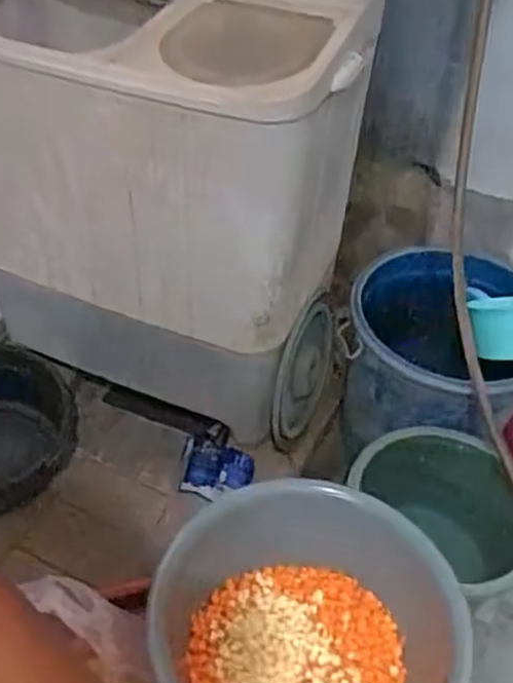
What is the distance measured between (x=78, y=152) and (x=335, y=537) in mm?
700

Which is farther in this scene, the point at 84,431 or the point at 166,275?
the point at 84,431

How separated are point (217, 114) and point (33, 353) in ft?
2.838

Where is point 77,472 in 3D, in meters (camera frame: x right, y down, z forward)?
(-0.397, 0.292, 1.586)

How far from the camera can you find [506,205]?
1.784 metres

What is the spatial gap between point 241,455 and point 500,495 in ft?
1.700

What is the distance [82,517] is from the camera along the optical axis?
1.531 m

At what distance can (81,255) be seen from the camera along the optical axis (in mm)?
1271

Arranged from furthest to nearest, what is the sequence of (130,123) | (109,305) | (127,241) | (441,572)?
(109,305)
(127,241)
(130,123)
(441,572)

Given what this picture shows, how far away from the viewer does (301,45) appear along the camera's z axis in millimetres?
1127

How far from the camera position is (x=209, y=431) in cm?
157.7

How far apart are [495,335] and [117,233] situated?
807 mm

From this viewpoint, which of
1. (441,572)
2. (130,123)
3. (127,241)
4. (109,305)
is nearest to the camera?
(441,572)

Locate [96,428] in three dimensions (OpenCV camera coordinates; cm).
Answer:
(-36.3, 19.8, 162.2)

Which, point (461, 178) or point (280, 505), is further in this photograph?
point (461, 178)

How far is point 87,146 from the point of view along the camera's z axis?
1.101 metres

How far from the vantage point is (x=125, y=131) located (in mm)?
1065

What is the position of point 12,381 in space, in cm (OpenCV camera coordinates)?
(-55.7, 9.2, 163.3)

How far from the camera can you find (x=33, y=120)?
1100 millimetres

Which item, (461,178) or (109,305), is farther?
(461,178)

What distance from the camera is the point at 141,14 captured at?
1214mm

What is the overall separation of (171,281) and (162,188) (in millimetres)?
189

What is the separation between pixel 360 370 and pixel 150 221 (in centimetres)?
53.8
